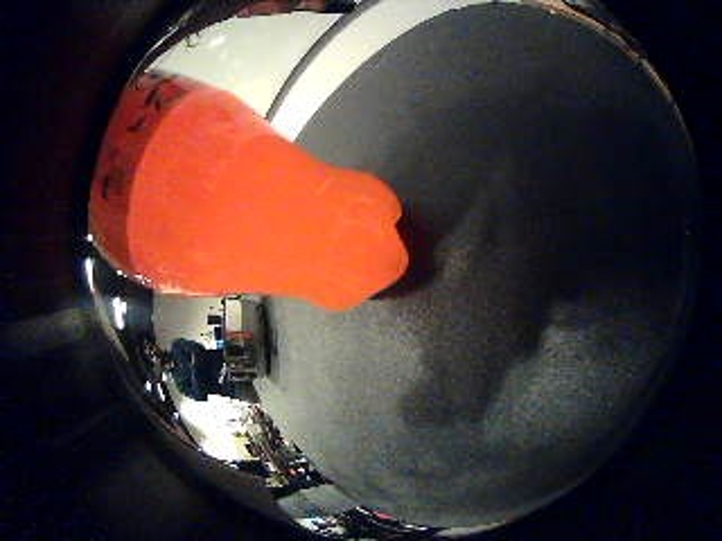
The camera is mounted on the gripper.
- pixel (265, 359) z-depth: 19.1 cm
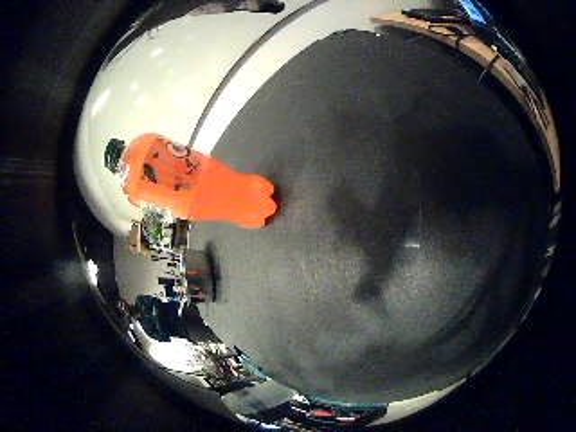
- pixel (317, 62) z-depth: 27.7 cm
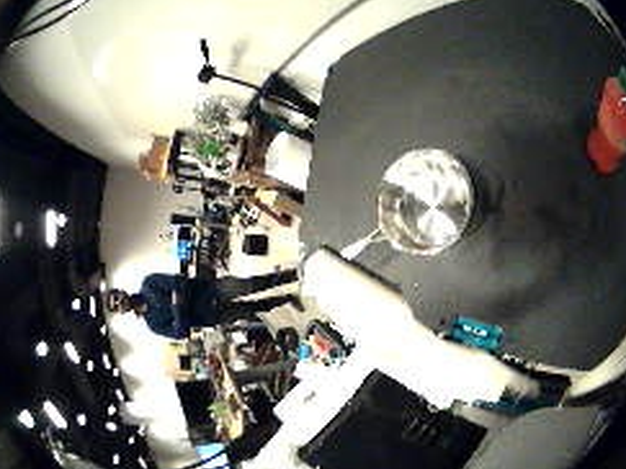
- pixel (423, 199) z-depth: 37.3 cm
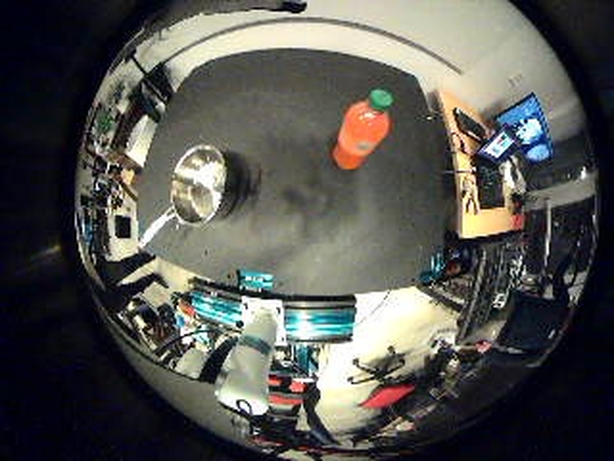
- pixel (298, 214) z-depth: 34.1 cm
